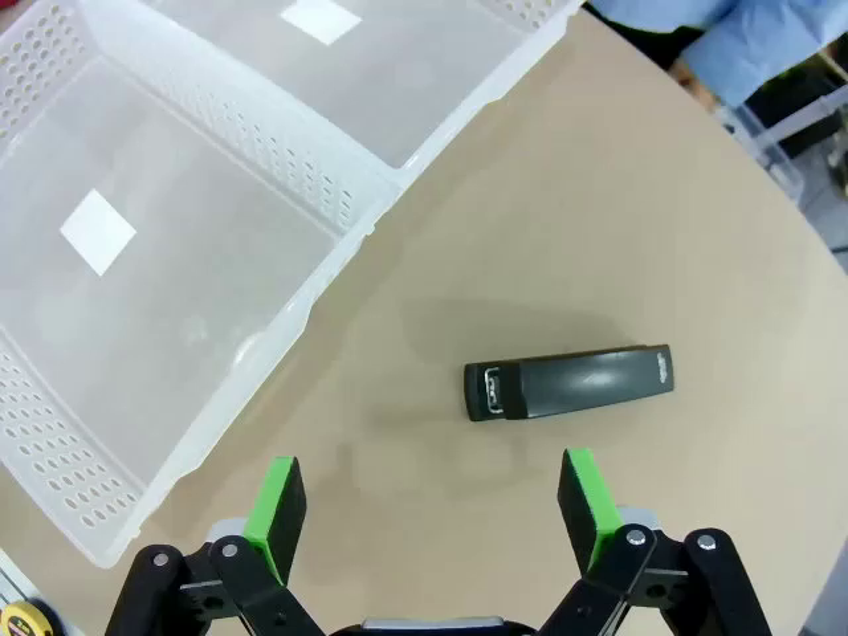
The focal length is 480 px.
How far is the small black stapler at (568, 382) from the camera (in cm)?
22.7
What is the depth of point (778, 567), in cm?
28.6
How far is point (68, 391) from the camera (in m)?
0.228
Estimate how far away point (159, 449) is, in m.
0.233
